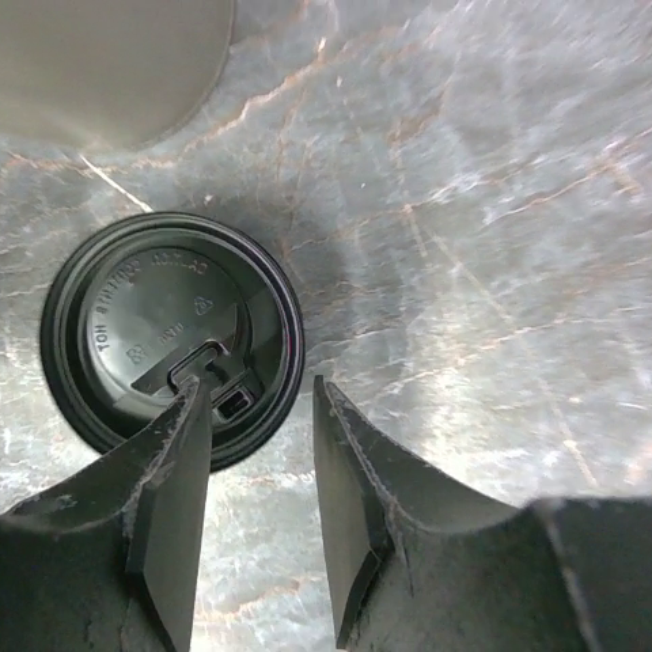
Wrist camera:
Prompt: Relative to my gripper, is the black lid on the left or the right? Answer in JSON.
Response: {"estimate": "left"}

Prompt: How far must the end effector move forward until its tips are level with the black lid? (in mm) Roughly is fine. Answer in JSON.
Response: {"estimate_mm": 52}

